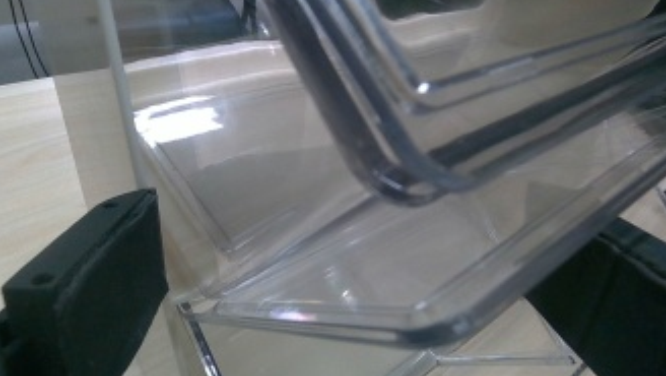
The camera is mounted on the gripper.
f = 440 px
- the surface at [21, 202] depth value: 27.3 centimeters.
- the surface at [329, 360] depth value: 23.8 centimeters.
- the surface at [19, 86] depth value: 36.1 centimeters.
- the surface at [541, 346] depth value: 27.4 centimeters.
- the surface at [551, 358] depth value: 26.9 centimeters.
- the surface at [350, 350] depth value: 24.4 centimeters.
